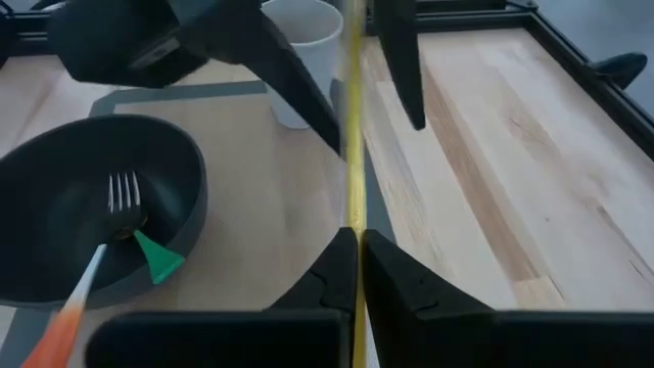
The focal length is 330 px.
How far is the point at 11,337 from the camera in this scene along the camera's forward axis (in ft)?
0.778

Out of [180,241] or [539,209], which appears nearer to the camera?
[180,241]

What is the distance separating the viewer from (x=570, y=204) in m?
0.317

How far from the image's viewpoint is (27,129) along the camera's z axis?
14.22 inches

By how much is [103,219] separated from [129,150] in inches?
2.36

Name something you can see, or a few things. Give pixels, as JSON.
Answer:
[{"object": "yellow utensil", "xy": [356, 153]}]

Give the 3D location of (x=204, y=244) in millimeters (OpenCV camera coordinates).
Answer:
(-106, 51, 283)

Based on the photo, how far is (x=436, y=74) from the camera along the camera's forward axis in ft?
1.429

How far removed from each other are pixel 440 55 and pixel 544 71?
140 mm

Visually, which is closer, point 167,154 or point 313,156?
point 167,154

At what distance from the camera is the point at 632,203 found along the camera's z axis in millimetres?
319

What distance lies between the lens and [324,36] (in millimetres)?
328

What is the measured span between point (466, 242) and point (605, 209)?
150 millimetres

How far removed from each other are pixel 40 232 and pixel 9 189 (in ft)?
0.118

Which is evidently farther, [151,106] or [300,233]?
[151,106]

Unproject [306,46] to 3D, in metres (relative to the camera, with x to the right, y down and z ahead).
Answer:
(-0.018, -0.114, 0.270)

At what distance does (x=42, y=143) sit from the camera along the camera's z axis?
0.245 m

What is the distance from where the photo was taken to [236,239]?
28.7cm
